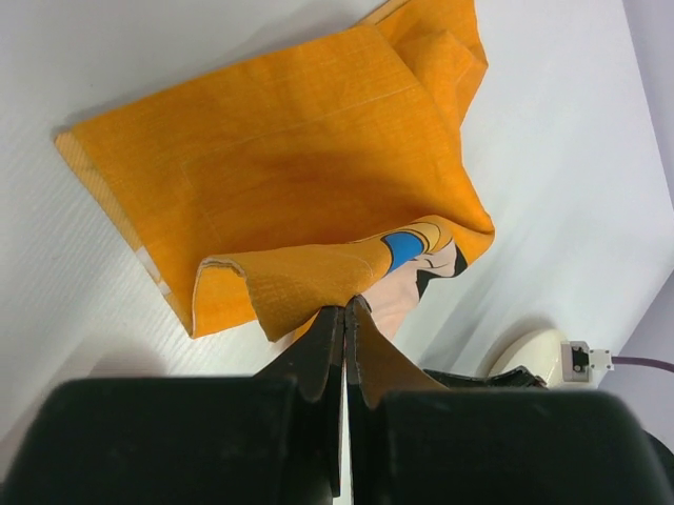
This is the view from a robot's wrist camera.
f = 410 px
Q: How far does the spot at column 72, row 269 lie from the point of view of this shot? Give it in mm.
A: About 262 mm.
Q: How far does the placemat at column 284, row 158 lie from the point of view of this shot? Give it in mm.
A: About 309 mm.
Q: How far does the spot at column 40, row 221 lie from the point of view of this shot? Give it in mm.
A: About 244 mm.
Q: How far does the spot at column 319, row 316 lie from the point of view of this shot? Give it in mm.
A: About 122 mm.
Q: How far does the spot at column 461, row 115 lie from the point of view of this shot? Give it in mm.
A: About 384 mm.
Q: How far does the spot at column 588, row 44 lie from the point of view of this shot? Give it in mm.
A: About 458 mm.
